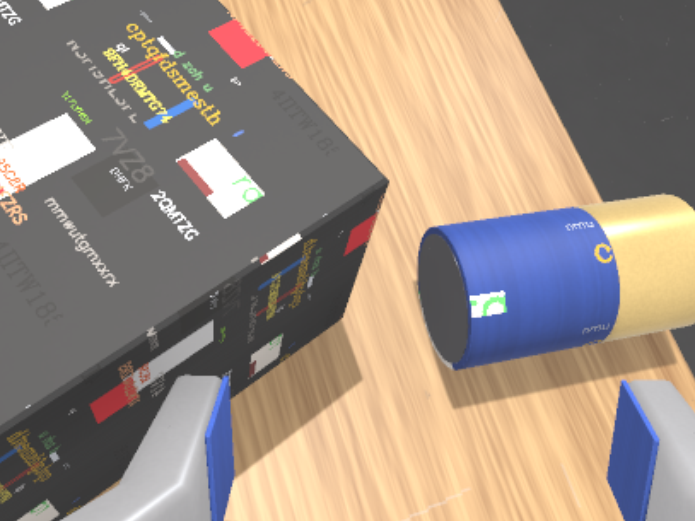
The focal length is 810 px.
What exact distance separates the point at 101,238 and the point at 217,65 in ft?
0.13

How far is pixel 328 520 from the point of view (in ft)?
0.57

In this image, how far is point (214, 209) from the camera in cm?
13.4

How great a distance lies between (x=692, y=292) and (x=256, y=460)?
0.343ft

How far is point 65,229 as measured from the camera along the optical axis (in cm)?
12.8

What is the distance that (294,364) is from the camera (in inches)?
7.44

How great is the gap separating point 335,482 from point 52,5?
0.367ft

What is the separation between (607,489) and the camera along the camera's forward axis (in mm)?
186

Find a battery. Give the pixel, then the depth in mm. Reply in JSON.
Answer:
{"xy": [562, 279], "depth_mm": 173}

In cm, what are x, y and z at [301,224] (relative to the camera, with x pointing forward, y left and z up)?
(13.5, 0.8, 0.6)

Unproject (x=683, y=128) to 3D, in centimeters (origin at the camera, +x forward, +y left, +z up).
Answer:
(119.6, -50.3, 19.6)

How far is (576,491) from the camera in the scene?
184mm

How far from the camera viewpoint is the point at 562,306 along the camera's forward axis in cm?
17.4

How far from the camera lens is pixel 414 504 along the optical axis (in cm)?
17.8
